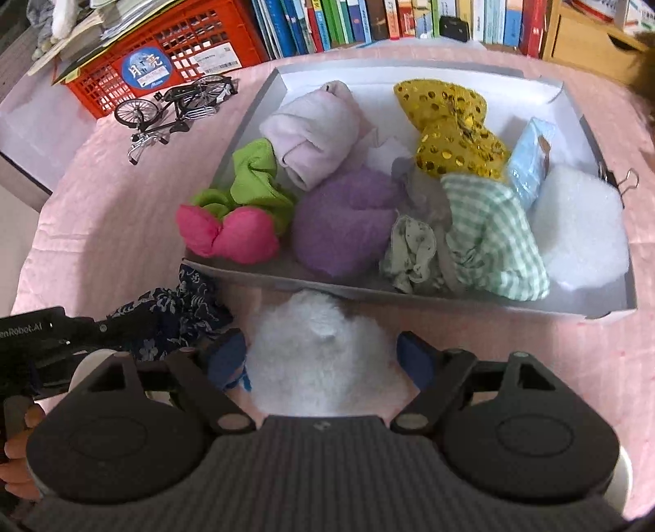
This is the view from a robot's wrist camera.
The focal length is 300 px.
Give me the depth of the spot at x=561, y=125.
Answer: Roughly 19.7 centimetres from the viewpoint.
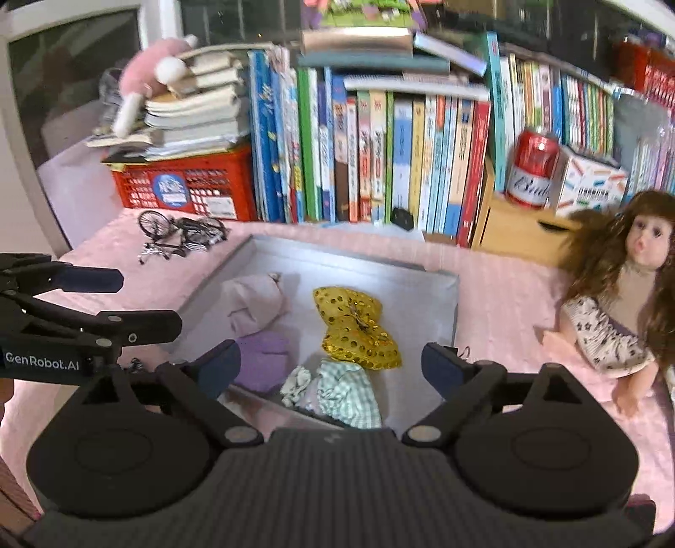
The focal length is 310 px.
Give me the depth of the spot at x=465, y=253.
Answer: Roughly 45.7 centimetres from the viewpoint.
